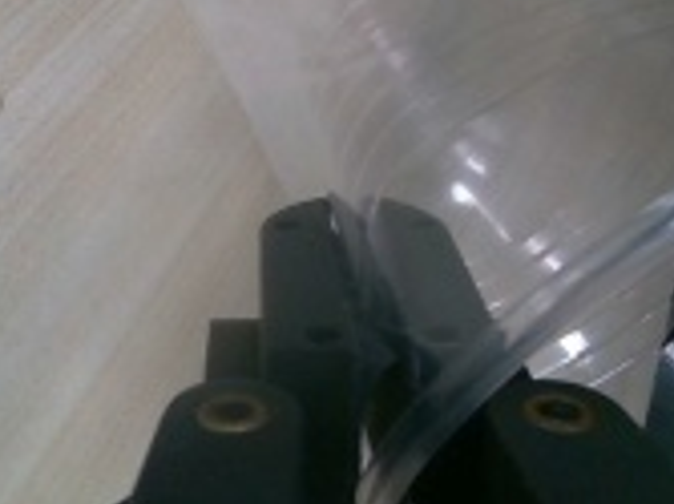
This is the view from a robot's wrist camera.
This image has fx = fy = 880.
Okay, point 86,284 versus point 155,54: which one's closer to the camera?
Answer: Point 86,284
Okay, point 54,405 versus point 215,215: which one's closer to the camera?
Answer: Point 54,405
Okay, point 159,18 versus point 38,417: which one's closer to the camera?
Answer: Point 38,417
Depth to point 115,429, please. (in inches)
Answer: About 5.5 inches
